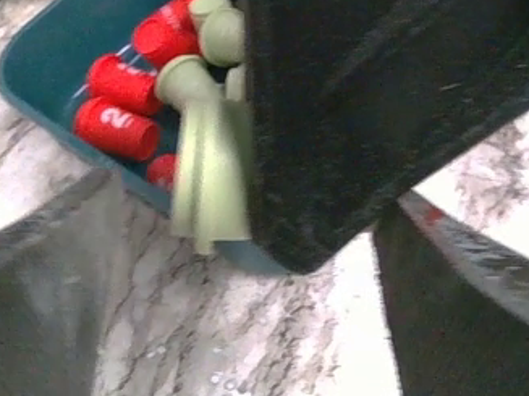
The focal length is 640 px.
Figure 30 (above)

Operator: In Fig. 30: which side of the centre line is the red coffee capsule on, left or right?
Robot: left
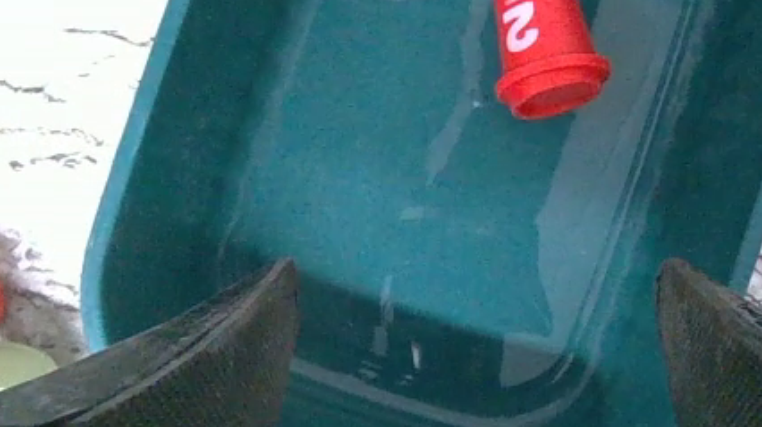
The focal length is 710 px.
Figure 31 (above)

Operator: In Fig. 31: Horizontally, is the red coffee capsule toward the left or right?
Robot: right
